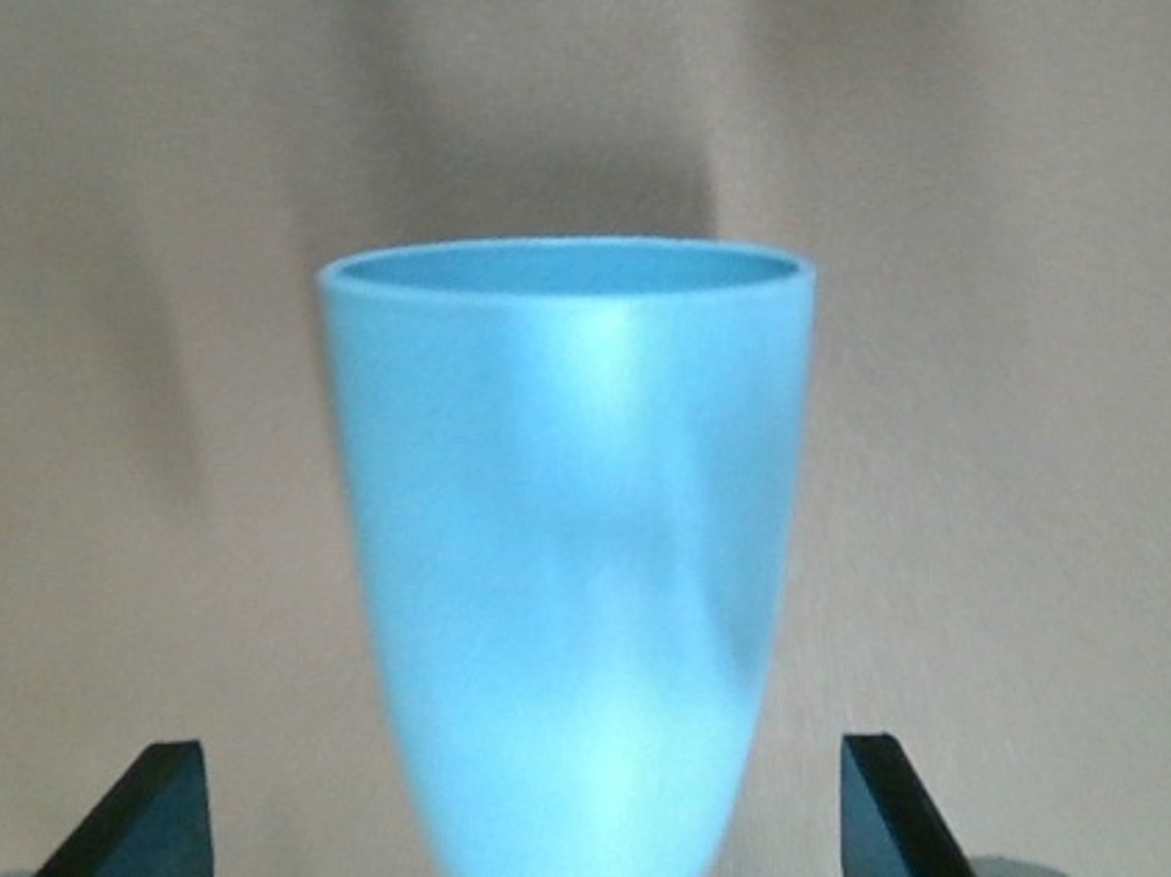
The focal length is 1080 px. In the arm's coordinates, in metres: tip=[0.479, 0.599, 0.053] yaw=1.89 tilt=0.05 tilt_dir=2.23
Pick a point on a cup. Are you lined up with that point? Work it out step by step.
Cup: at (570, 409)
Spot straight below the gripper: (527, 756)
Offset right in the image ≈ 0.007 m
Offset up in the image ≈ 0.053 m
Image right, in the arm's axes = (cos(yaw), sin(yaw)) = (cos(1.89), sin(1.89)) = (-0.314, 0.949)
Image up, in the arm's axes = (-sin(yaw), cos(yaw)) = (-0.949, -0.314)
Move = offset right × image right + offset up × image up = 0.007 × (-0.314, 0.949) + 0.053 × (-0.949, -0.314) = (-0.052, -0.010) m
Target = tip + move = (0.479, 0.599) + (-0.052, -0.010) = (0.427, 0.589) m
Distance to move = √((-0.052)² + (-0.010)²) = 0.053 m
Lined up (within 0.02 m)? 0.053 ≥ 0.02, so no
